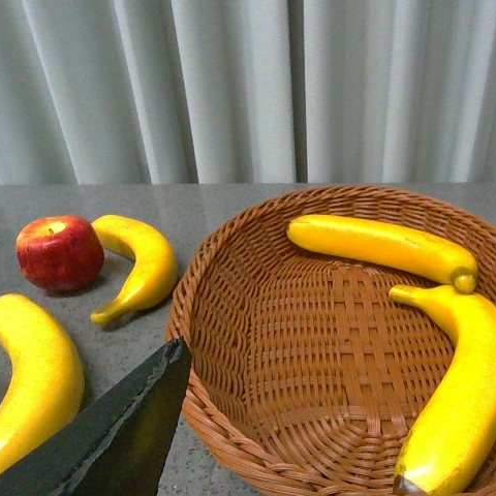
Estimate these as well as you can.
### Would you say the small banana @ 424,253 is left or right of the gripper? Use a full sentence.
The side of the gripper that the small banana @ 424,253 is on is the right.

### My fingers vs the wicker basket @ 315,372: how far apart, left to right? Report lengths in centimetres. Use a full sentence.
Compared with the fingertips, the wicker basket sits off to the side by 0.5 cm left.

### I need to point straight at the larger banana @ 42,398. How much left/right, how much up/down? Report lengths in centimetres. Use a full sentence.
In its own frame, the gripper should go toward the larger banana @ 42,398 by 16.1 cm left and 11.8 cm down.

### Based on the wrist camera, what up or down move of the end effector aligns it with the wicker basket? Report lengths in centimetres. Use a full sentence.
According to the wrist camera, the wicker basket sits relative to the claw's center line at 14.6 cm down.

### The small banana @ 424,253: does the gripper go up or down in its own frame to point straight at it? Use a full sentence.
For pointing at the small banana @ 424,253, the required vertical shift in the gripper's own frame is down.

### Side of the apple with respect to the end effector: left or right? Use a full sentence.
In the photo, the apple is found to the left of the gripper.

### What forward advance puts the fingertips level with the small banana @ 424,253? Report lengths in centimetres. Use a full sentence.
The small banana @ 424,253 lies ahead of the gripper tips, along the gripper axis, by 22.7 cm.

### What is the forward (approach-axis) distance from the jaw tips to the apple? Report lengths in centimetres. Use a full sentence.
Ignoring sideways offset, the apple is ahead of the fingertips along the approach axis by 23.5 cm.

